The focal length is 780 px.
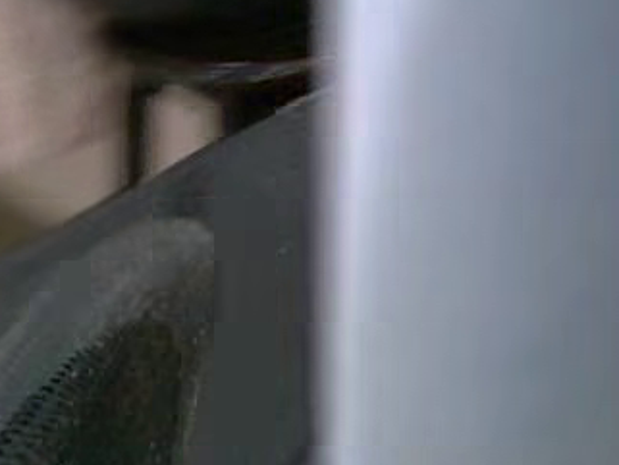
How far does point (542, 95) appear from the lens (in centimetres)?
5.8

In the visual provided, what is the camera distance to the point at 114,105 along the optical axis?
77.7 centimetres

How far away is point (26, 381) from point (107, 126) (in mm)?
747

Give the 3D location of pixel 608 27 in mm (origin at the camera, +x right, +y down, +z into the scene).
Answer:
(22, -15, 54)

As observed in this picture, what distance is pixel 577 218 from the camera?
6.2cm

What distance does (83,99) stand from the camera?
34.54 inches

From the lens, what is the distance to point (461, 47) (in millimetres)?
59

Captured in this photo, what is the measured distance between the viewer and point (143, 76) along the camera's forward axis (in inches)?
30.07

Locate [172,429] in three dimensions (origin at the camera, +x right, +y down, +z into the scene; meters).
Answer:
(-0.013, 0.019, 0.080)

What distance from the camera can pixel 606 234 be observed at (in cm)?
6.2

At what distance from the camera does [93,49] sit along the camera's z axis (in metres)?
0.749

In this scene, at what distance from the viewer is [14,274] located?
0.349 meters

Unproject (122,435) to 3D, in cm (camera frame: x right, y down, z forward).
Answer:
(-1.6, 1.8, 7.3)
